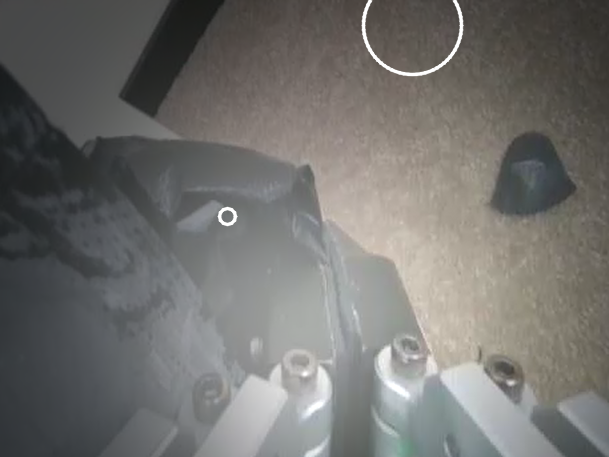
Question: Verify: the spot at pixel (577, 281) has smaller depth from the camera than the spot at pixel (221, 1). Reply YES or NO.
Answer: YES

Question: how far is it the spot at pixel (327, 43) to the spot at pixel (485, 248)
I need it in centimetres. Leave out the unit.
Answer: 20.8

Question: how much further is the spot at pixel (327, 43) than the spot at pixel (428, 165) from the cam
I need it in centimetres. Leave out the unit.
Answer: 7.8

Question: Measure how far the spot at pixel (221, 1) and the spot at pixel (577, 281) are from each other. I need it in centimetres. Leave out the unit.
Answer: 42.8

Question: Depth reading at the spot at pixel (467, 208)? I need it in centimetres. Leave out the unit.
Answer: 31.6

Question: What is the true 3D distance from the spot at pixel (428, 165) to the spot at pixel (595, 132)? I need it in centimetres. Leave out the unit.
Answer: 10.4

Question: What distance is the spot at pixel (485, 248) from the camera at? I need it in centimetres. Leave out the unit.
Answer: 30.4

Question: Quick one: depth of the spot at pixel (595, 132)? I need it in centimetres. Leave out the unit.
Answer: 27.8

